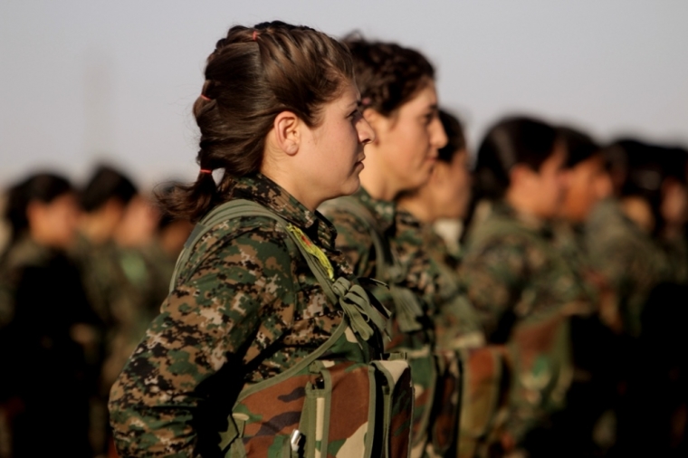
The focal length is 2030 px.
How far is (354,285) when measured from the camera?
197 inches

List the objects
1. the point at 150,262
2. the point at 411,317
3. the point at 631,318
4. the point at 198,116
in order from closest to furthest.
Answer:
the point at 198,116 → the point at 411,317 → the point at 631,318 → the point at 150,262

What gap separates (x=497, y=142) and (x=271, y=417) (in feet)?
24.9

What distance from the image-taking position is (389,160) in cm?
801

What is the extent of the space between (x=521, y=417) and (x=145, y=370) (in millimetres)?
6775

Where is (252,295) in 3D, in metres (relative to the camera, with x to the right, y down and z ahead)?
(-0.20, 0.14, 4.41)

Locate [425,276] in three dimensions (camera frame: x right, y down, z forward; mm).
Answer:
(324, 188, 8047)

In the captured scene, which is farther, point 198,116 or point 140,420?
point 198,116

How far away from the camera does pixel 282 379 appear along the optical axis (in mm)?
4660

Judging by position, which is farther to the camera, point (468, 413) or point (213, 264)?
point (468, 413)

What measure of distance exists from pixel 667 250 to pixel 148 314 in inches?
216

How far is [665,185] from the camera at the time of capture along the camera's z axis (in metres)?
18.8

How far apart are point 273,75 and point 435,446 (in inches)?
111

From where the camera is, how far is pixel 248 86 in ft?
16.0

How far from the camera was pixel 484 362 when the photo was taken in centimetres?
837

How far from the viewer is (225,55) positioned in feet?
16.2

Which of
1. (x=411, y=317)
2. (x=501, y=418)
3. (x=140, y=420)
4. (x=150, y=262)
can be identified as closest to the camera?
(x=140, y=420)

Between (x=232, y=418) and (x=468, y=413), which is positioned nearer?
(x=232, y=418)

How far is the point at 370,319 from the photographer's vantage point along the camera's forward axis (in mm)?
4988

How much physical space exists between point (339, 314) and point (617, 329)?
10167 millimetres

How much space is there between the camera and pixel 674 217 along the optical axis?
19016 mm

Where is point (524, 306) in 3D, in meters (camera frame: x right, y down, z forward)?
(0.97, 0.41, 10.89)

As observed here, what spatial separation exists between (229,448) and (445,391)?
294cm
